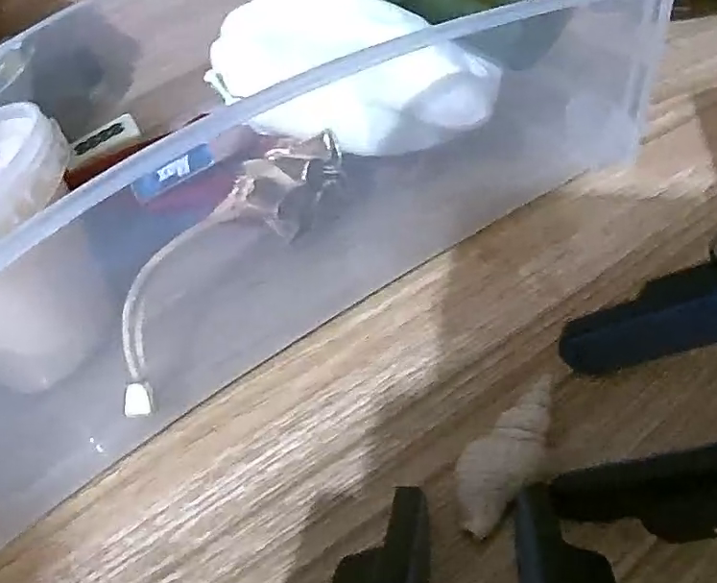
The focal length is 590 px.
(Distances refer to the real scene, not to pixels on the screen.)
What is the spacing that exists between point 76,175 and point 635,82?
0.684ft

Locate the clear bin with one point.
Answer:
(227, 120)

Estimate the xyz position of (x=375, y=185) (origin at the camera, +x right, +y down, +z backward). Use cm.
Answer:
(0.4, -2.6, -14.3)

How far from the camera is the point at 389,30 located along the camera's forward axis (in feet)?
0.534

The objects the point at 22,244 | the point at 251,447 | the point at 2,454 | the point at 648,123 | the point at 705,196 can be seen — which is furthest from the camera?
the point at 648,123

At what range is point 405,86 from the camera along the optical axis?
0.415 ft

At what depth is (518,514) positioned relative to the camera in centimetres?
10.5

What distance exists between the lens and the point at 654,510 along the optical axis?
0.319 ft

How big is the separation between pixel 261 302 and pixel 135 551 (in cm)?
7.0

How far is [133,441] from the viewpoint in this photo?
145 mm

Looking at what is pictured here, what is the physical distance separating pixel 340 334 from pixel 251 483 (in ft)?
0.159

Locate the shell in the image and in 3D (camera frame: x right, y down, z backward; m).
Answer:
[506, 461], at (0.034, 0.040, -0.130)

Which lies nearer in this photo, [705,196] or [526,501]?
[526,501]

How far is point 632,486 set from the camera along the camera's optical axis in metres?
0.098

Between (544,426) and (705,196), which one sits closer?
(544,426)

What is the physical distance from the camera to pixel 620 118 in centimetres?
18.2

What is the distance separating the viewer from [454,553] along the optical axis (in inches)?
4.65

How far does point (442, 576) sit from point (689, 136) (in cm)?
19.9

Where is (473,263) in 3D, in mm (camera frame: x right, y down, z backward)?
(34, -9, -175)
